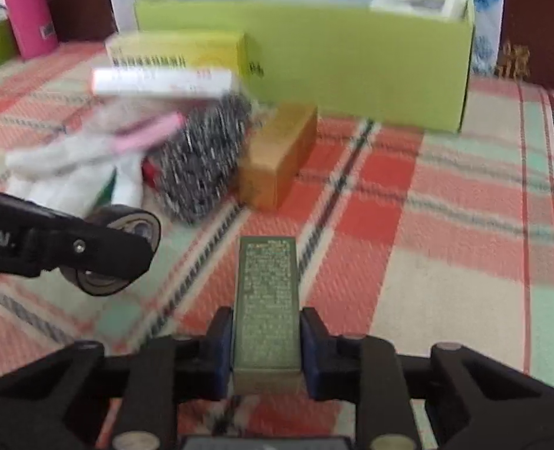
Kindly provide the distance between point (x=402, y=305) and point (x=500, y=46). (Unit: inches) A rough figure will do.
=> 13
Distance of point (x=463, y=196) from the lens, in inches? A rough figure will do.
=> 10
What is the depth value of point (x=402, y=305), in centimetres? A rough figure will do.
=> 21
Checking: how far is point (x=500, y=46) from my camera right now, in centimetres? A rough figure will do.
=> 38
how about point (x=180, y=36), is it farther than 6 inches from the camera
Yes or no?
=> Yes.
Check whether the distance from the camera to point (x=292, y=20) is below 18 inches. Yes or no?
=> Yes.
